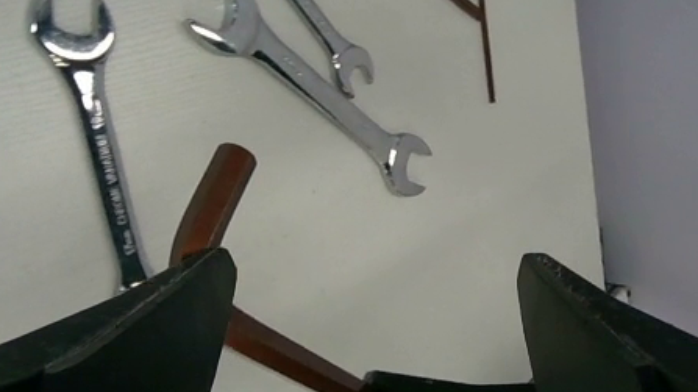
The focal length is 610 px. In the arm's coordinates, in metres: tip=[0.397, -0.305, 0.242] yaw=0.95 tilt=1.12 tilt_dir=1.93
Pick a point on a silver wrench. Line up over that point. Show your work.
Silver wrench: at (77, 55)
Spot straight below the gripper: (55, 216)
Gap right in the picture ≈ 0.008 m
Gap up in the picture ≈ 0.076 m
Picture right, in the arm's axes = (cos(yaw), sin(yaw)) = (cos(0.95), sin(0.95)) = (0.582, 0.813)
Picture up, in the arm's axes = (-sin(yaw), cos(yaw)) = (-0.813, 0.582)
Move = gap right × picture right + gap up × picture up = 0.008 × (0.582, 0.813) + 0.076 × (-0.813, 0.582) = (-0.057, 0.051) m
Goal = tip + move = (0.397, -0.305) + (-0.057, 0.051) = (0.340, -0.254) m
Length of the move = √((-0.057)² + 0.051²) = 0.076 m
Lined up already (within 0.02 m)? 0.076 ≥ 0.02, so no
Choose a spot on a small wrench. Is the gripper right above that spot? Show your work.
Small wrench: at (242, 36)
Spot straight below the gripper: (55, 216)
Gap right in the picture ≈ 0.096 m
Gap up in the picture ≈ 0.098 m
Picture right, in the arm's axes = (cos(yaw), sin(yaw)) = (cos(0.95), sin(0.95)) = (0.582, 0.813)
Picture up, in the arm's axes = (-sin(yaw), cos(yaw)) = (-0.813, 0.582)
Move = gap right × picture right + gap up × picture up = 0.096 × (0.582, 0.813) + 0.098 × (-0.813, 0.582) = (-0.024, 0.135) m
Goal = tip + move = (0.397, -0.305) + (-0.024, 0.135) = (0.373, -0.170) m
Length of the move = √((-0.024)² + 0.135²) = 0.137 m
Lined up (within 0.02 m)? 0.137 ≥ 0.02, so no
